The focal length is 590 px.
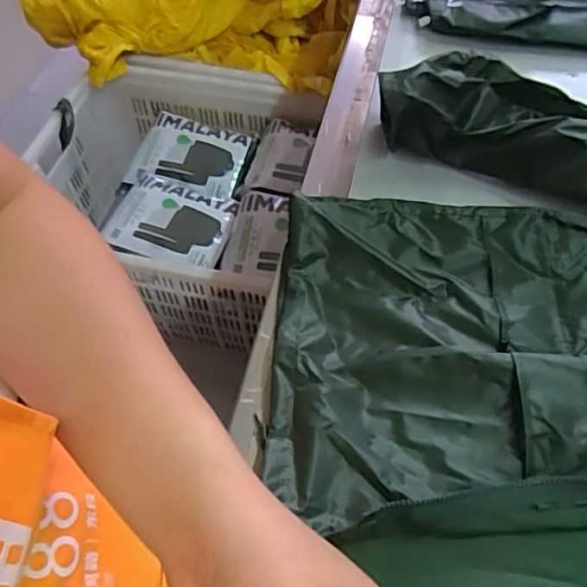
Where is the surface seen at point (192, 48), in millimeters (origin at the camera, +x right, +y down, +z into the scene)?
(-245, -591, 1427)

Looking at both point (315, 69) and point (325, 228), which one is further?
point (315, 69)

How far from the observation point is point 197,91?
1396 mm

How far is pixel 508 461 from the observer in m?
0.438

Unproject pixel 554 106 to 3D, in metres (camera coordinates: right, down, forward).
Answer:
(0.262, -0.188, 0.594)

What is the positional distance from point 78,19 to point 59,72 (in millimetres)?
131

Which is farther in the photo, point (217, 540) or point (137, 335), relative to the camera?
point (137, 335)

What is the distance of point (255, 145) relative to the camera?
54.90 inches

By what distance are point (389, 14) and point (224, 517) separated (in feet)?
2.522

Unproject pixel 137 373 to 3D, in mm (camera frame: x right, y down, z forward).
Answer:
(-70, 36, 266)

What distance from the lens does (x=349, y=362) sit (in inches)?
19.35

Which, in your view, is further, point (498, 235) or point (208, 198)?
point (208, 198)

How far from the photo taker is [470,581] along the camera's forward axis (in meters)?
0.397

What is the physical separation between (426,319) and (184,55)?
3.774ft

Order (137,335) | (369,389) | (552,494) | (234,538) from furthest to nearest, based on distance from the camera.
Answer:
(369,389) → (552,494) → (137,335) → (234,538)

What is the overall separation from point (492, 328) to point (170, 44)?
3.949ft

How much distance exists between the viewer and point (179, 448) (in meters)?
0.242

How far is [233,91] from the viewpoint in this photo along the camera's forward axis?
1377 millimetres

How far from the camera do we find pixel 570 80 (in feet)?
2.425

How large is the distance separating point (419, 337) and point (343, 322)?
6.5 centimetres

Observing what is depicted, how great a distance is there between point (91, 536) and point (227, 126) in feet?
4.021

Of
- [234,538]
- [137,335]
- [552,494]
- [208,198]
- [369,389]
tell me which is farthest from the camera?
[208,198]

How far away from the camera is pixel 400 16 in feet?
2.633
